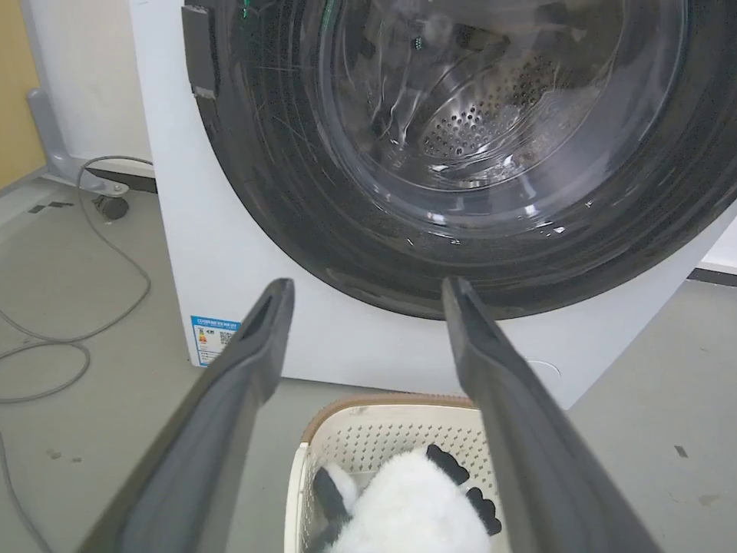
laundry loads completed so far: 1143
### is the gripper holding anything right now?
No, the fingers are open with nothing between them.

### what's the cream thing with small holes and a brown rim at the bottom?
It's a basket.

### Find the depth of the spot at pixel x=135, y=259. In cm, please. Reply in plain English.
The camera sees the spot at pixel x=135, y=259 at a depth of 78.0 centimeters.

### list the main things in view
washing machine, basket, black and white plush item, grey cable, gripper fingers

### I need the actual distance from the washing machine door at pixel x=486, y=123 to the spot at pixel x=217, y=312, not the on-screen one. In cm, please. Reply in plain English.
Taking depth into account, the washing machine door at pixel x=486, y=123 and the spot at pixel x=217, y=312 are 39.5 centimeters apart.

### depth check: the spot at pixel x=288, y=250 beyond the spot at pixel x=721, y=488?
No.

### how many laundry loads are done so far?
1143 loads

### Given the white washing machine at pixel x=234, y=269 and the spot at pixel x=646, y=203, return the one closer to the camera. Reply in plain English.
In the depth comparison of the white washing machine at pixel x=234, y=269 and the spot at pixel x=646, y=203, the closer one is the spot at pixel x=646, y=203.

